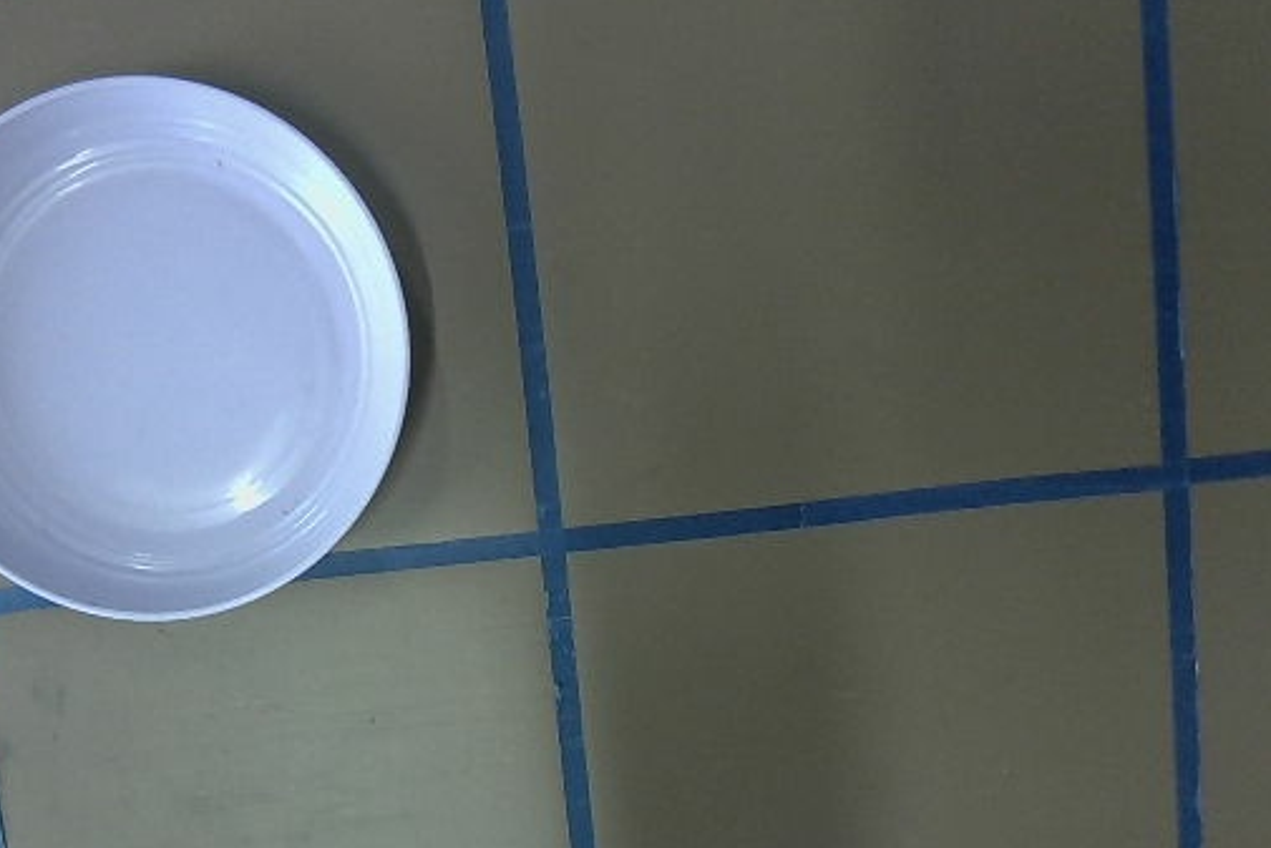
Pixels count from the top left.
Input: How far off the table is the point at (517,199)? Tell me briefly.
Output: It's 0.0 cm up.
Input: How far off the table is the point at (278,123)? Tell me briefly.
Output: Its height is 2.3 cm.
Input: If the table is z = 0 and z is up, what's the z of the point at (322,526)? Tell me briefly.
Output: It's 2.0 cm up.
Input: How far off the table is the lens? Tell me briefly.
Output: It's 45.8 cm up.
